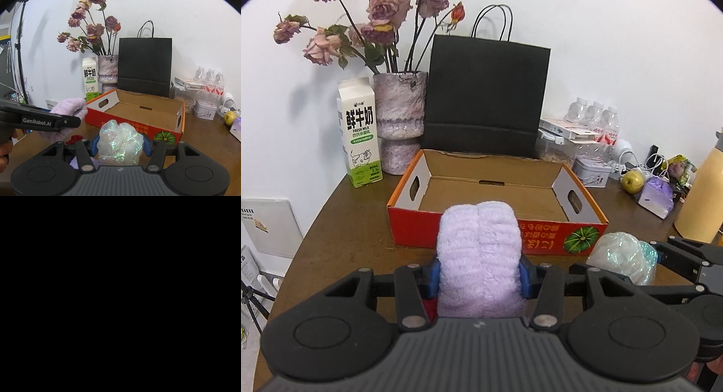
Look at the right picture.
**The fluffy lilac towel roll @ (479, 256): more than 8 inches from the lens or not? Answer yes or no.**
no

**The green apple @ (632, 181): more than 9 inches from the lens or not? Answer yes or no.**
yes

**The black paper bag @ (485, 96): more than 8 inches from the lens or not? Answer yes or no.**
yes

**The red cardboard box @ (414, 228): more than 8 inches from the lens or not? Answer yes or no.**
yes

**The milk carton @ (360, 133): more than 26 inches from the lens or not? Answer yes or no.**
no

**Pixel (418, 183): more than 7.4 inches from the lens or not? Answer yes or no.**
yes

